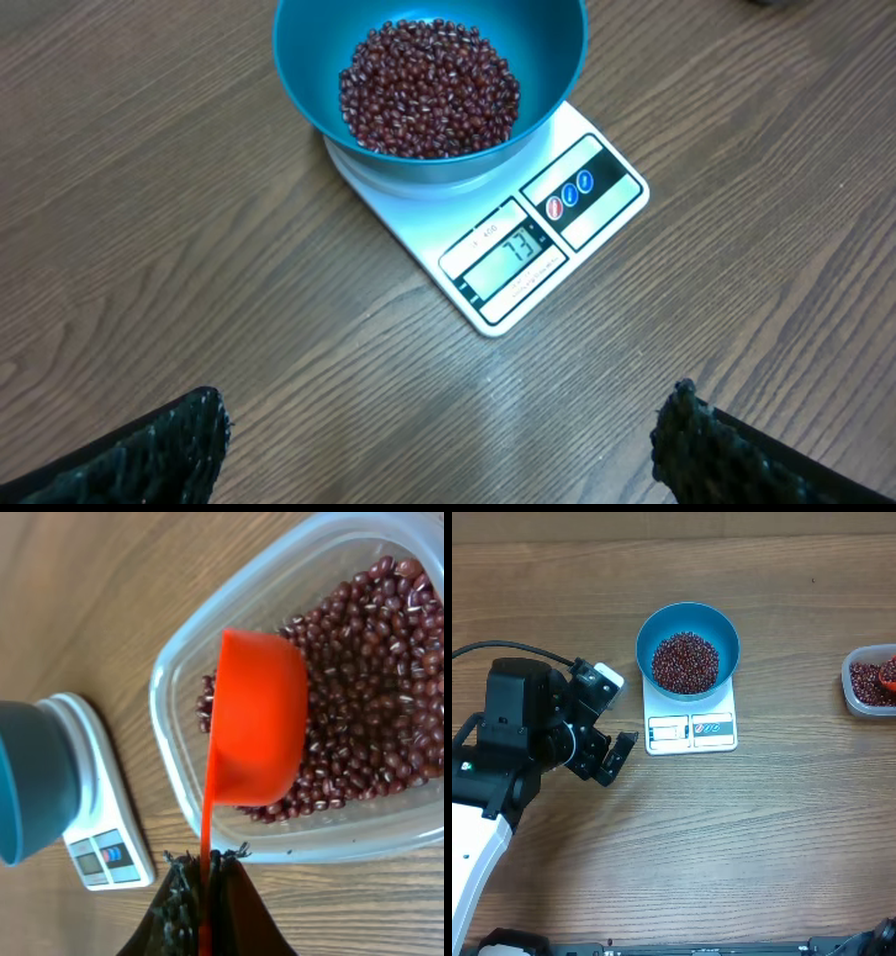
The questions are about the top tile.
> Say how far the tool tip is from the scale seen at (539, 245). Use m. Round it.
Measured from the fingertips, the scale seen at (539, 245) is 0.21 meters away.
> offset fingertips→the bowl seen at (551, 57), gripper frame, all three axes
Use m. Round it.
My fingers reach the bowl seen at (551, 57) once I move 0.06 meters to the right, 0.06 meters up and 0.22 meters forward.
